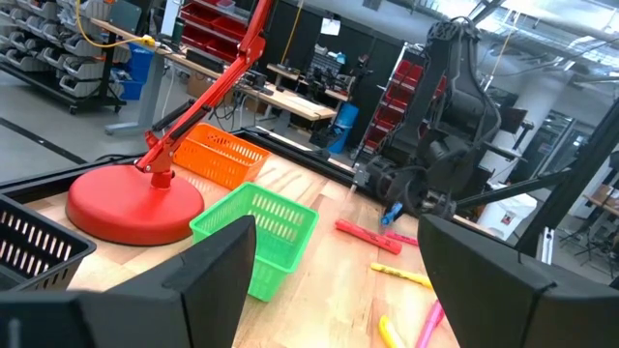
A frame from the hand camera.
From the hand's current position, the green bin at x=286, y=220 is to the left.
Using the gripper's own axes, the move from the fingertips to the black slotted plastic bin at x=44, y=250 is 226 millimeters left, 85 millimeters down and 116 millimeters forward.
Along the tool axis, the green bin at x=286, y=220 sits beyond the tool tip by 296 millimeters.
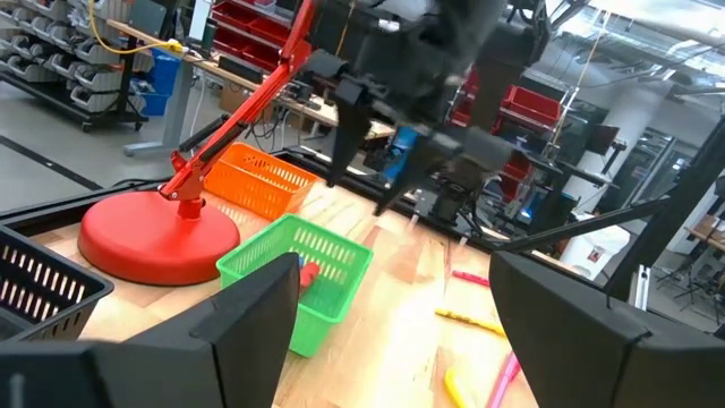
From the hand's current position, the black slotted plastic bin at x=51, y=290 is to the left.
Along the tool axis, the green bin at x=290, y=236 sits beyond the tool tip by 303 millimeters.
